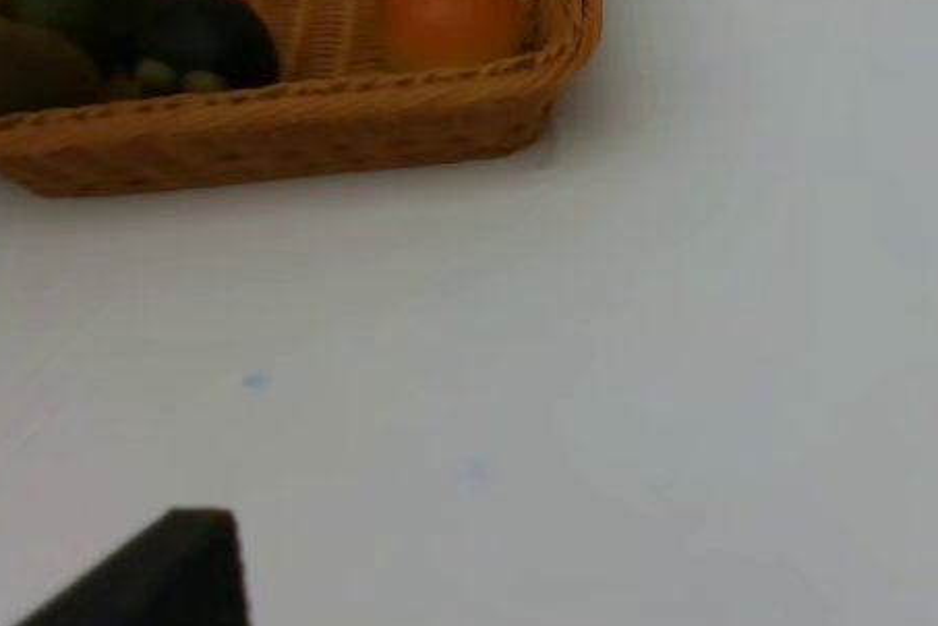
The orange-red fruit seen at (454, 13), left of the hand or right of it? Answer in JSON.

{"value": "left"}

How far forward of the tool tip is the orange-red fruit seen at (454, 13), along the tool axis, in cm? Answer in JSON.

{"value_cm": 44.0}

